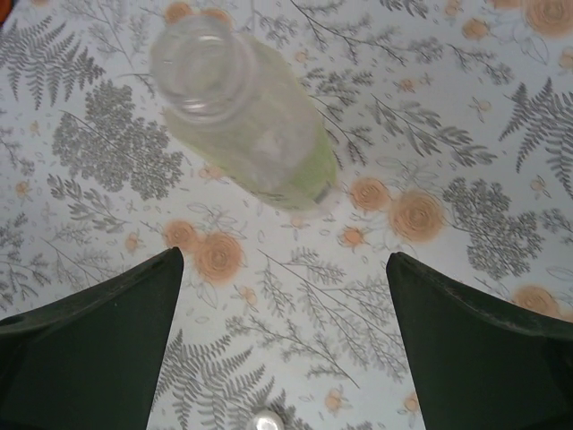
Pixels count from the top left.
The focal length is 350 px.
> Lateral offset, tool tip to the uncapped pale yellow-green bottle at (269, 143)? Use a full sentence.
For the fingers to line up with the uncapped pale yellow-green bottle at (269, 143), the hand should shift 0.5 centimetres to the left.
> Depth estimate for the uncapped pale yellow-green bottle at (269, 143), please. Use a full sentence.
The camera sees the uncapped pale yellow-green bottle at (269, 143) at a depth of 12.8 centimetres.
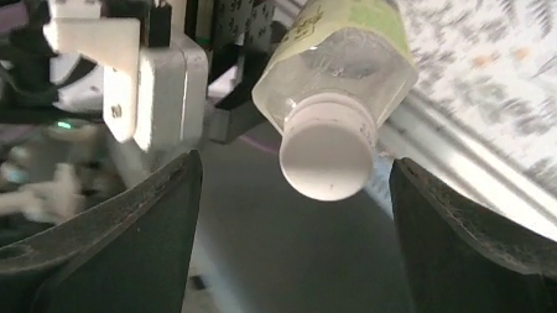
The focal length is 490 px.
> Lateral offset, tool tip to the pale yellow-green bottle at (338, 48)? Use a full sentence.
For the fingers to line up with the pale yellow-green bottle at (338, 48), the hand should shift 1.5 centimetres to the right.
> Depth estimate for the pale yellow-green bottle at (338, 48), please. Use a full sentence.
The camera sees the pale yellow-green bottle at (338, 48) at a depth of 17.9 centimetres.
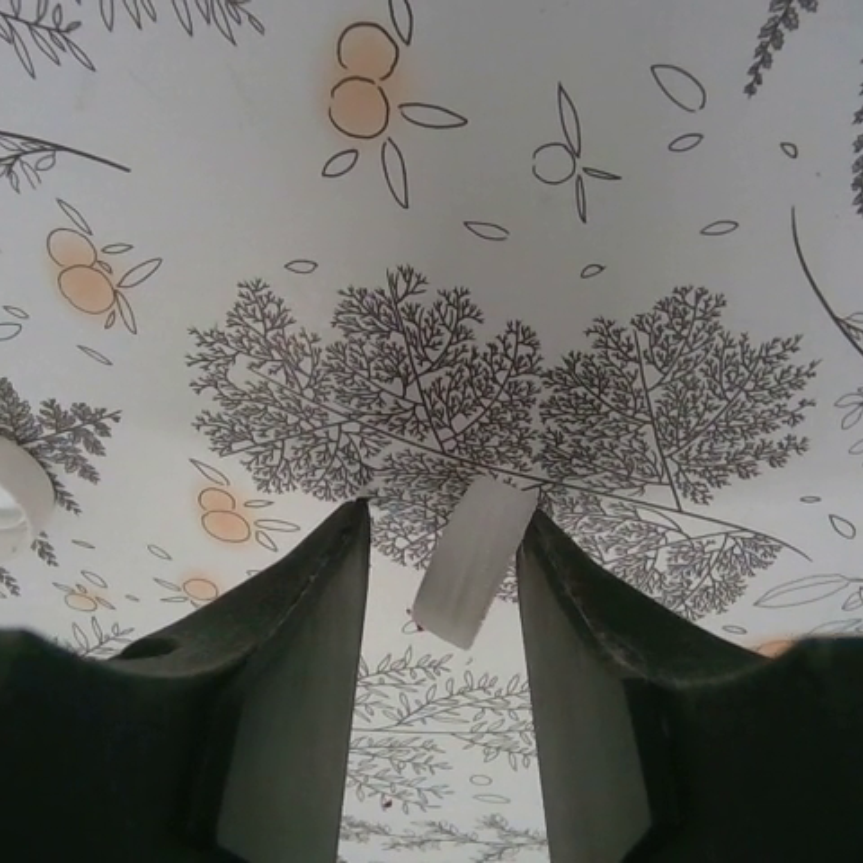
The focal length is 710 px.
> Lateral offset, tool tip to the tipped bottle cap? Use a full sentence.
For the fingers to line up with the tipped bottle cap, the hand should shift 0.7 centimetres to the right.
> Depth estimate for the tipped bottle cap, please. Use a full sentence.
The camera sees the tipped bottle cap at a depth of 13.7 centimetres.
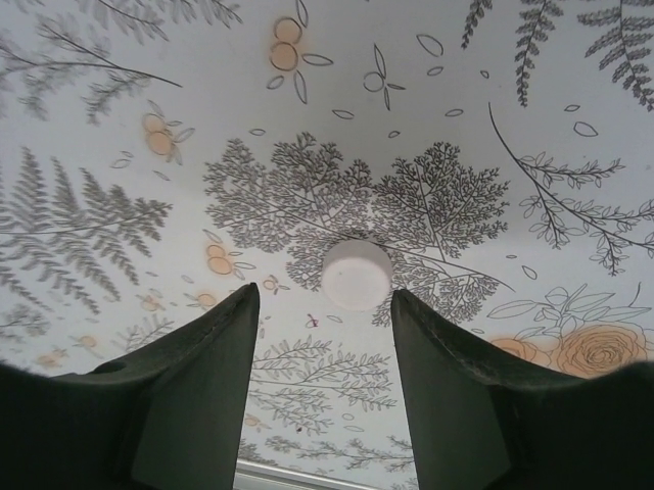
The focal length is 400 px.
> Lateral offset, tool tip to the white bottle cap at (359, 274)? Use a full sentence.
For the fingers to line up with the white bottle cap at (359, 274), the hand should shift 1.4 centimetres to the right.
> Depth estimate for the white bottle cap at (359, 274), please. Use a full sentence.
The camera sees the white bottle cap at (359, 274) at a depth of 16.4 centimetres.
